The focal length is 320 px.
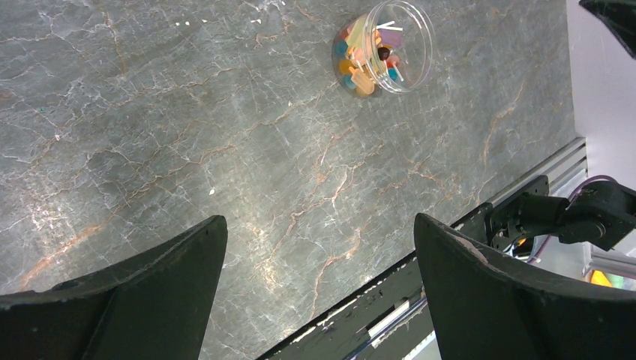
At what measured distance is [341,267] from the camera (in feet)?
1.135

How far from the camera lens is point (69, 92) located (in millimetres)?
211

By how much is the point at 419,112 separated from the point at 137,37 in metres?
0.303

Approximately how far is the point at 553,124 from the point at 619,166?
210 millimetres

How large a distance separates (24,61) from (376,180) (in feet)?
0.998

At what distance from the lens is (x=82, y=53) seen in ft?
0.700

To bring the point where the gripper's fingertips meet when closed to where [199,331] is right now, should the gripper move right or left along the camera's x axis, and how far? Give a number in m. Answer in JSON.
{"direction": "left", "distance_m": 0.042}

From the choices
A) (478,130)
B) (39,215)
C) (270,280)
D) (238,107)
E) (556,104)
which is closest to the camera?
(39,215)

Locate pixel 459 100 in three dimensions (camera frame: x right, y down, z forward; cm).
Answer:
(18.6, -11.0, 44.1)

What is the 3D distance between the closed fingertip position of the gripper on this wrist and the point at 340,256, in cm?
20.5

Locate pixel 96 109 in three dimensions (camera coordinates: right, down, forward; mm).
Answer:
(-155, -49, 219)

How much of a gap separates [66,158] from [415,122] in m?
0.341

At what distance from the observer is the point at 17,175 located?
0.654 feet

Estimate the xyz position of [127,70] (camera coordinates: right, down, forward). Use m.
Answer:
(-0.139, -0.079, 0.228)

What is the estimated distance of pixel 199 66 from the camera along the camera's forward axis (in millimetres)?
255

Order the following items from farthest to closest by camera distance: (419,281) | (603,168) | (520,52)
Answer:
(603,168), (520,52), (419,281)

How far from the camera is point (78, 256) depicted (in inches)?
8.61

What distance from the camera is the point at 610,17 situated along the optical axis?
0.931ft

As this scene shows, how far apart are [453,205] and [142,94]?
1.279ft

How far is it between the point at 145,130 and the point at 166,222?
0.230 feet

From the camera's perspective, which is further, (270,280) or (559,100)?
(559,100)

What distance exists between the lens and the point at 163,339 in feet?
0.293

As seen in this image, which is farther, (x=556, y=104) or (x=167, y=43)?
(x=556, y=104)

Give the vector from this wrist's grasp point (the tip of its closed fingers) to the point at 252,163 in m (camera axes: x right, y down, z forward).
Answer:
(-0.060, -0.034, 0.134)

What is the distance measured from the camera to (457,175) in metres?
0.448

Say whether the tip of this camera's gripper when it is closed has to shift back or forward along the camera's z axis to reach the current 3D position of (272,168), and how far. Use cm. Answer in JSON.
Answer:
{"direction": "forward", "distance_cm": 14.5}

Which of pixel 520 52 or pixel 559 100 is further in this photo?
pixel 559 100
